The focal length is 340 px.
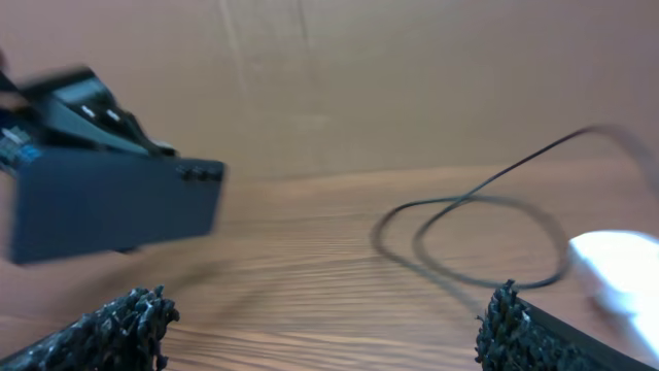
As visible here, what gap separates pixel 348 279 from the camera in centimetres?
37.6

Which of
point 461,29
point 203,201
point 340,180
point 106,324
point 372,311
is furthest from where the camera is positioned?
point 340,180

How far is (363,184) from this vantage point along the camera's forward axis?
58.8 centimetres

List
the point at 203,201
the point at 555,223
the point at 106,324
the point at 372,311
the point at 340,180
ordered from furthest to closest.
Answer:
the point at 340,180 → the point at 555,223 → the point at 372,311 → the point at 203,201 → the point at 106,324

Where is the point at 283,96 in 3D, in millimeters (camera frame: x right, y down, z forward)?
(-79, -161, 616)

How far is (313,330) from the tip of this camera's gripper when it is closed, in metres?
0.250

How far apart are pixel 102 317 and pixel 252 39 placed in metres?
0.592

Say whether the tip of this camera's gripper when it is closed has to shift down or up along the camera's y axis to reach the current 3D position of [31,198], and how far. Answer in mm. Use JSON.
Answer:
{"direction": "up", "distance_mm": 26}

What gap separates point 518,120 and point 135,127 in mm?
543

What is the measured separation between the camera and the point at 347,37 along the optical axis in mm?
549

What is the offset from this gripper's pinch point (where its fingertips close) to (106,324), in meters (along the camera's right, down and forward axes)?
(-0.047, -0.005, -0.024)

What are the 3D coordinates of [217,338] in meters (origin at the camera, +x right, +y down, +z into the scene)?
(-0.109, 0.155, 0.333)

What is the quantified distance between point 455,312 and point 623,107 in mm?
446

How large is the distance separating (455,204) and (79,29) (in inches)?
30.41

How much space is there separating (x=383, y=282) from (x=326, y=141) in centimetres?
33.5

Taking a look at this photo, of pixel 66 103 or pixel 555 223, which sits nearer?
pixel 66 103

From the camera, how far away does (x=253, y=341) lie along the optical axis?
12.65 inches

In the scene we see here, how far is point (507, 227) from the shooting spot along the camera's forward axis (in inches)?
16.08

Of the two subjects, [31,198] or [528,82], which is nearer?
[31,198]

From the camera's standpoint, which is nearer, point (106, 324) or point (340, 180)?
point (106, 324)

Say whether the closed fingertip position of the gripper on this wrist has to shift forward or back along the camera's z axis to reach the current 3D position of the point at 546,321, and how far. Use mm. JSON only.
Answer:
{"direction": "back", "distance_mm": 23}

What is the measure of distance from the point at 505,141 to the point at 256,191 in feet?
1.487

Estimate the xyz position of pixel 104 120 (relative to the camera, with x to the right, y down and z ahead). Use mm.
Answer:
(-182, -52, 272)

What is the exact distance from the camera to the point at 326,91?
594 mm

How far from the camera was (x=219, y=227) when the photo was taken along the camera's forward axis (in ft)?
1.780

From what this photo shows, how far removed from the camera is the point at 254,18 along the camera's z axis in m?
0.570

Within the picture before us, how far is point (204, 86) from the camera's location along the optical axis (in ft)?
2.112
